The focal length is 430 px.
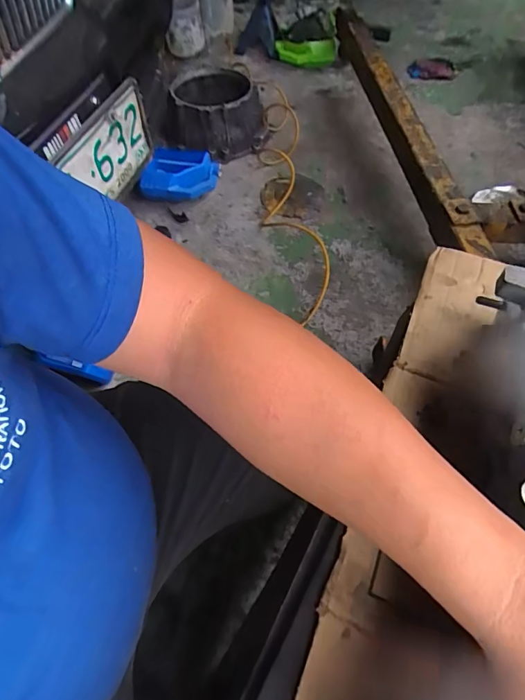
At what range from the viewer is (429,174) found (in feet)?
3.431

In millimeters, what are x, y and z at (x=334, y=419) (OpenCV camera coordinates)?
(37, 36, 223)

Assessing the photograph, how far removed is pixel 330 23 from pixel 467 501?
1664 mm

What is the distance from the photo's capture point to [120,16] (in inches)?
38.31

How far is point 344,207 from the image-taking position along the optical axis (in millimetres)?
1266

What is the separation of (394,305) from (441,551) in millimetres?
890

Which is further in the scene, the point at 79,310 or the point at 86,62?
the point at 86,62

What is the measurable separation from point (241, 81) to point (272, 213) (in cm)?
42.6

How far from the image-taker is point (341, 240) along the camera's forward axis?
1.139m

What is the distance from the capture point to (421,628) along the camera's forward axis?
0.327m

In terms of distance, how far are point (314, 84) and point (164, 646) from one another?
1712mm

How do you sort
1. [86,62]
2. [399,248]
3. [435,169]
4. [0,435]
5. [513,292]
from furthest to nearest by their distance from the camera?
1. [399,248]
2. [435,169]
3. [86,62]
4. [513,292]
5. [0,435]

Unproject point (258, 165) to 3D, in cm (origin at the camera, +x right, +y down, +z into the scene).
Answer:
(-1.1, -55.5, 128.7)

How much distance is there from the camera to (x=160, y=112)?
116.5cm

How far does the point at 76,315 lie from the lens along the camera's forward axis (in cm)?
21.7

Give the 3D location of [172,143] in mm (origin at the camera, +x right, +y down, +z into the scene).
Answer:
(-275, -629, 1301)

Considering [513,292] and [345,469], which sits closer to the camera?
[345,469]

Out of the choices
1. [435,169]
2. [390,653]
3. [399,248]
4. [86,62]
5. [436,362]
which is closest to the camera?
[390,653]

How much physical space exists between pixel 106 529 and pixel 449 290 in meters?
0.445

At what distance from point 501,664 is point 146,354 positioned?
0.227m

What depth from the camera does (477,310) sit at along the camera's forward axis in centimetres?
49.8

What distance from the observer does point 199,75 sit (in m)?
1.301
